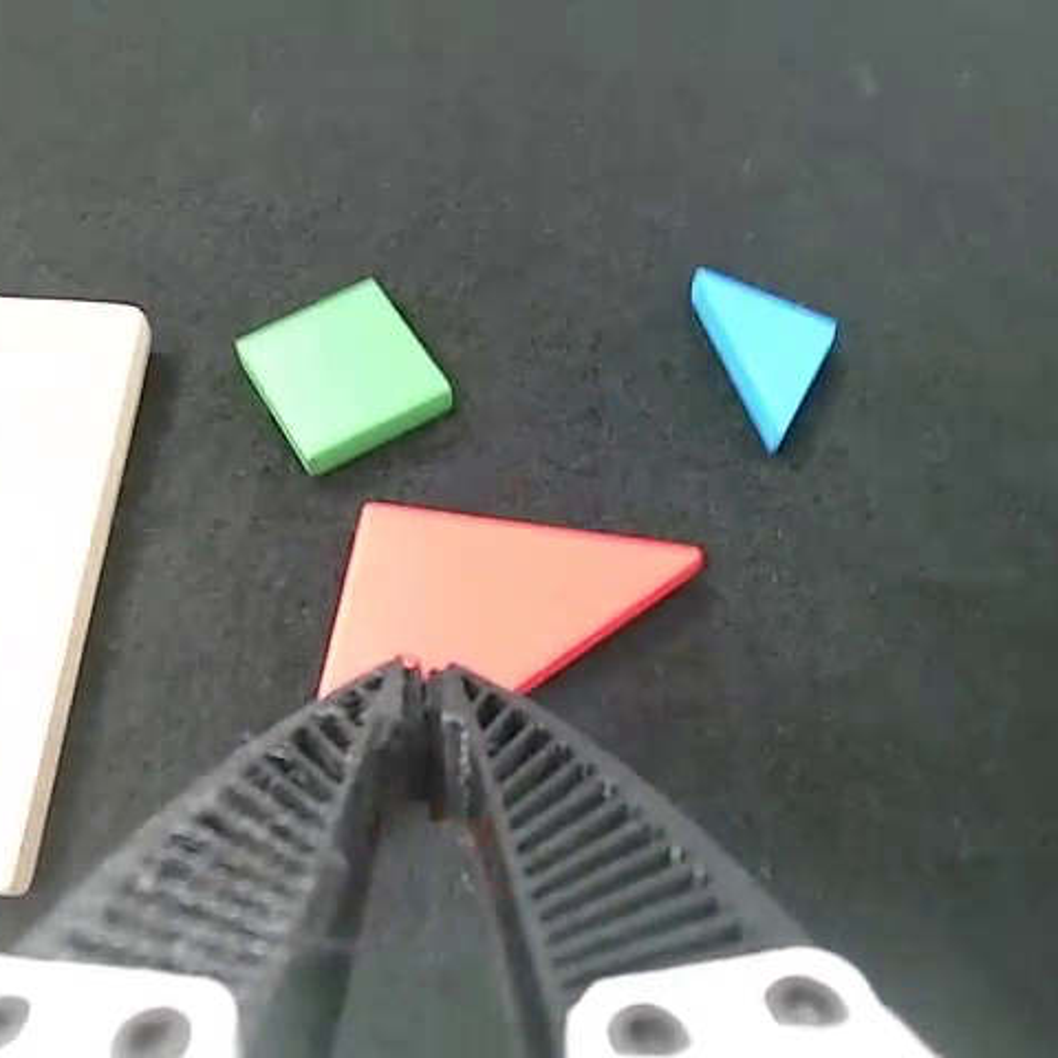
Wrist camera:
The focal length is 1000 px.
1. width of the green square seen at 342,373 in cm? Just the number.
3.4
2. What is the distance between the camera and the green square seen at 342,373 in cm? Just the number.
21.0
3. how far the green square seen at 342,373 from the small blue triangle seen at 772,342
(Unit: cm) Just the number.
9.1
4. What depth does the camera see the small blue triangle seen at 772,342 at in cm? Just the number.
21.3
